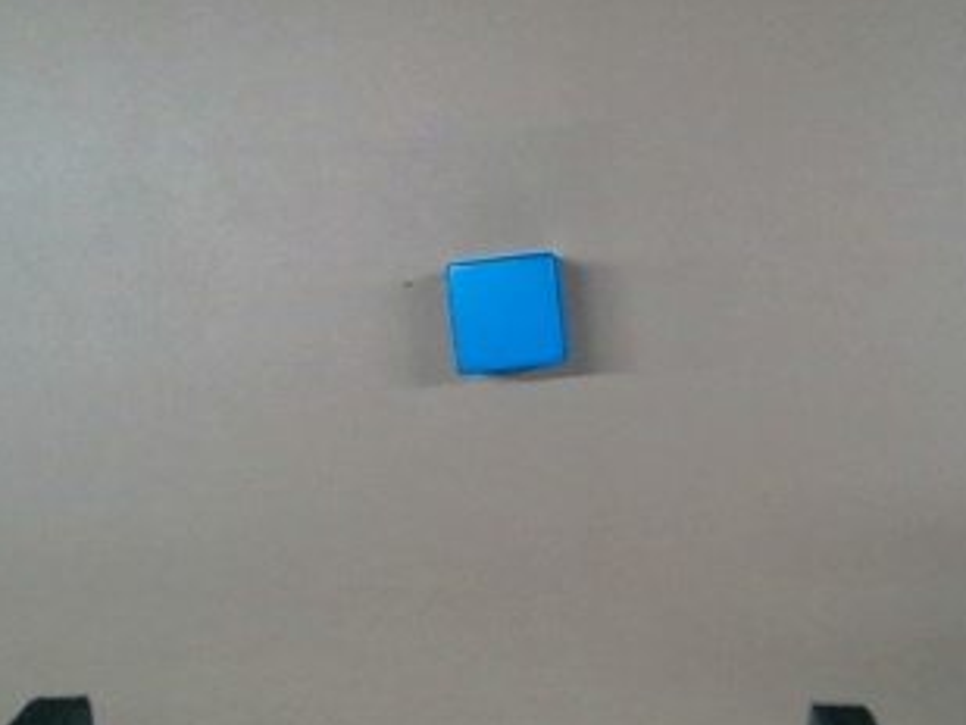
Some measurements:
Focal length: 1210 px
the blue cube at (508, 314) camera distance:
54 cm
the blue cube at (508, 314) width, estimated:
5 cm
